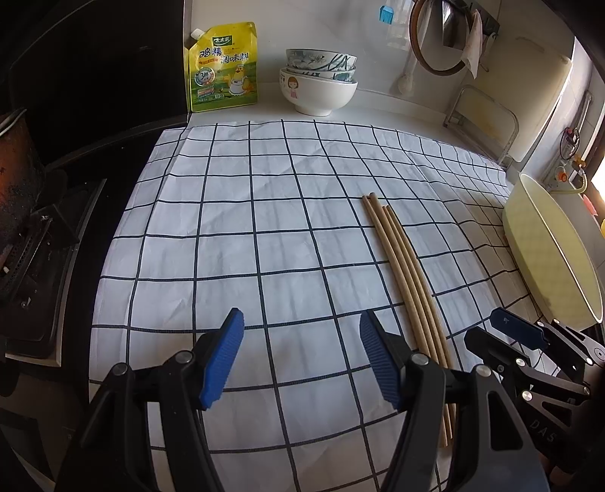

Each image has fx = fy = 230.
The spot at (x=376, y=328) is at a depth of 4 inches.
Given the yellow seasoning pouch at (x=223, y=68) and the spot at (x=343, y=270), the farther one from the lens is the yellow seasoning pouch at (x=223, y=68).
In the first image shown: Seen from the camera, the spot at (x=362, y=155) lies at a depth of 11 inches.
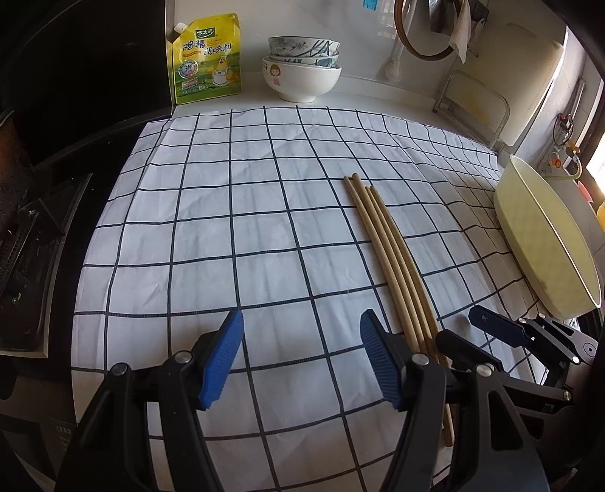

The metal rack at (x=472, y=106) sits 15 inches from the camera.
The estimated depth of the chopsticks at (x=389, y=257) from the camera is 7 inches.
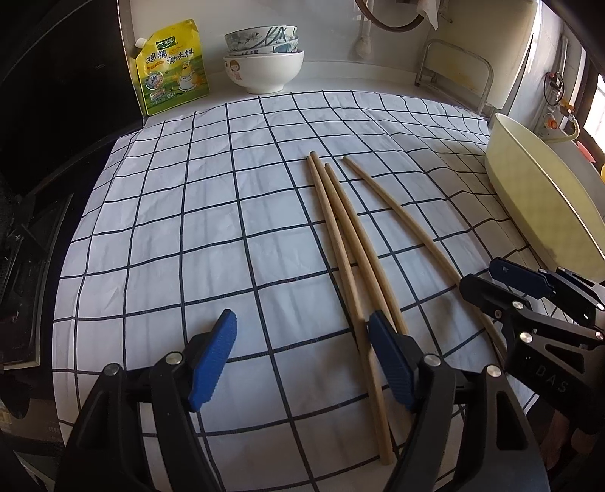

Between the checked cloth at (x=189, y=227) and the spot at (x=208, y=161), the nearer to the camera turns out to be the checked cloth at (x=189, y=227).
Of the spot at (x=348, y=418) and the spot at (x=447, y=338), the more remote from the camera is the spot at (x=447, y=338).
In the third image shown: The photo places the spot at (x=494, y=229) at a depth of 7 inches.
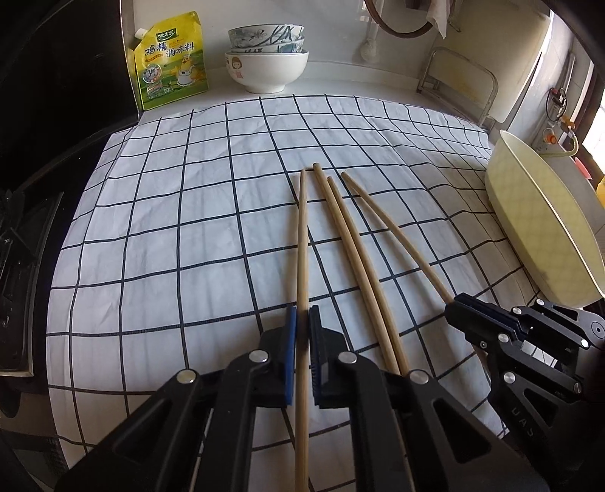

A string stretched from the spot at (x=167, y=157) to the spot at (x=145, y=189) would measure 2 inches.
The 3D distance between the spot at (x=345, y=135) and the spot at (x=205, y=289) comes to 9 inches.
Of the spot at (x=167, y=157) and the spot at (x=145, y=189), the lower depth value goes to the spot at (x=145, y=189).
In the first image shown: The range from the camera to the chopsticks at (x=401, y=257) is 7 inches.
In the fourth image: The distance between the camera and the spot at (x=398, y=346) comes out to 5 inches.
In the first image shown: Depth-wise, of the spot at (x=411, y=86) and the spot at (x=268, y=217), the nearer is the spot at (x=268, y=217).
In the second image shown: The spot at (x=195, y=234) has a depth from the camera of 7 inches.
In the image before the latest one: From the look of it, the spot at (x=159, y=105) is 12 inches from the camera.
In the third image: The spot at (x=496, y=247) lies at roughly 6 inches from the camera.
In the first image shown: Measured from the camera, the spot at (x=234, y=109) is 14 inches away.
